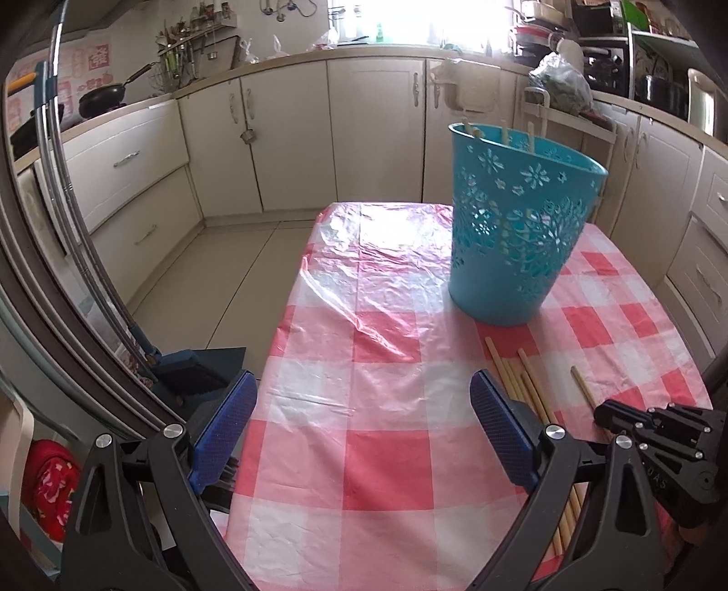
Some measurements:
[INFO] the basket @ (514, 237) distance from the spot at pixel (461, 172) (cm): 6.0
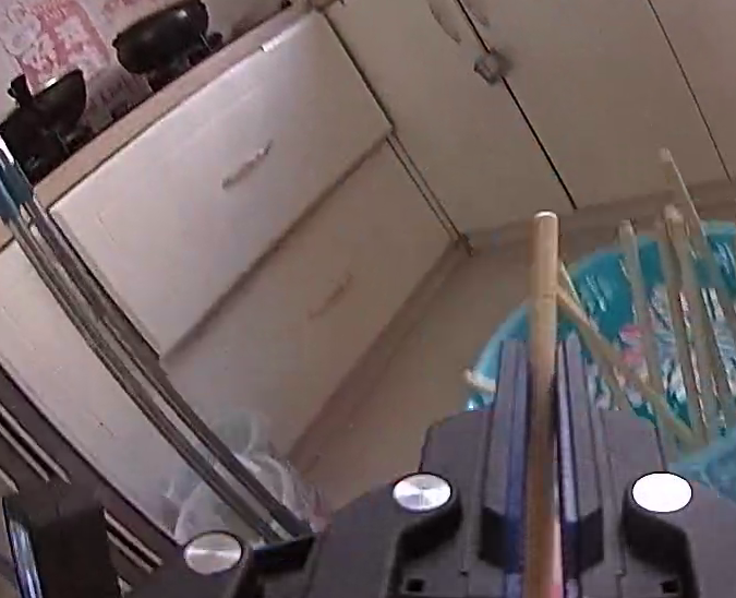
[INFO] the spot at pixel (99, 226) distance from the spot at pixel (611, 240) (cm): 103.6
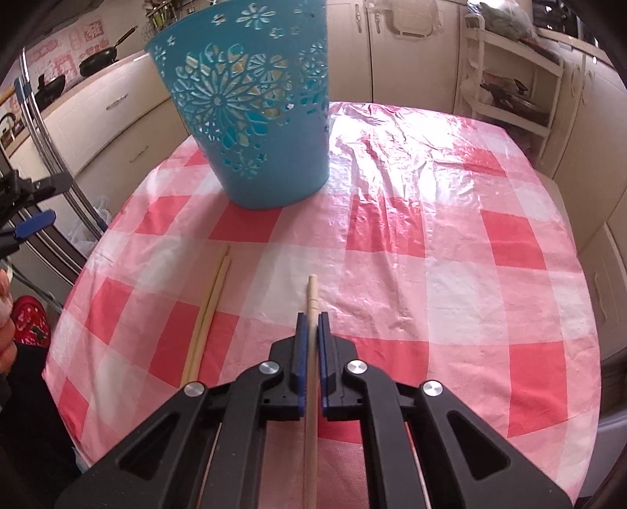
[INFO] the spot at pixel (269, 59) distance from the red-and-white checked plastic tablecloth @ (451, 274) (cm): 16.6
